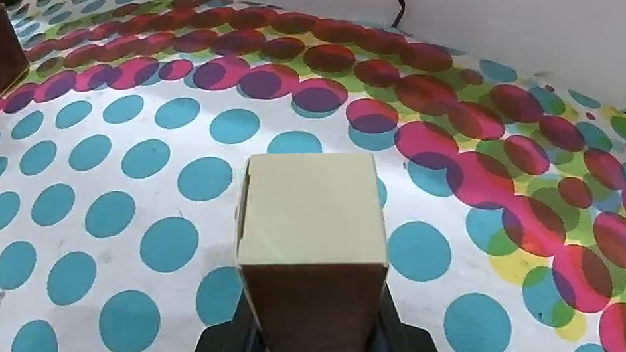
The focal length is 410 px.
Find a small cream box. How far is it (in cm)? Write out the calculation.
Pixel: (313, 250)
Edge pixels: (235, 261), (388, 261)
Span in pixels = 388 - 235 = 153 px
Real span: about 2.7 cm
Distance from the camera = focal length * real span / span in pixels = 410 * 2.7 / 153 = 7.2 cm
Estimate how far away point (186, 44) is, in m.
0.246
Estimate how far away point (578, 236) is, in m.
0.146
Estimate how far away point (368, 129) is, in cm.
18.8
